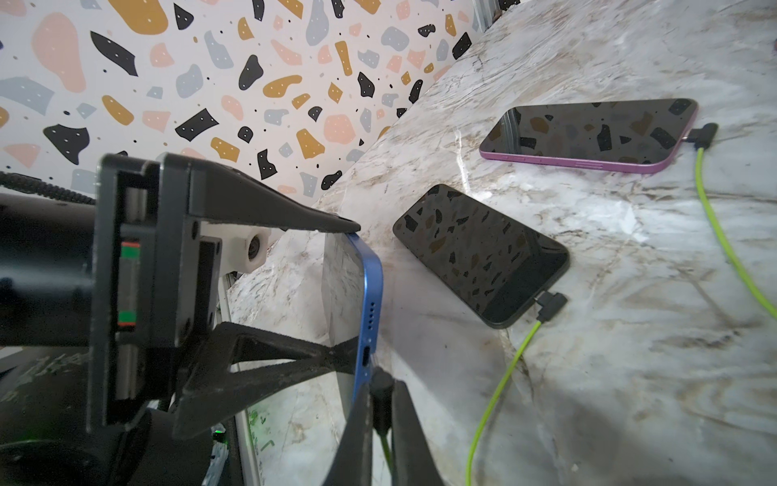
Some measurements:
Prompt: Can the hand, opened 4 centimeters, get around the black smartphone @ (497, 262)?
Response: no

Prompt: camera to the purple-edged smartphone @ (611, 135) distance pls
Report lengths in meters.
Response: 0.213

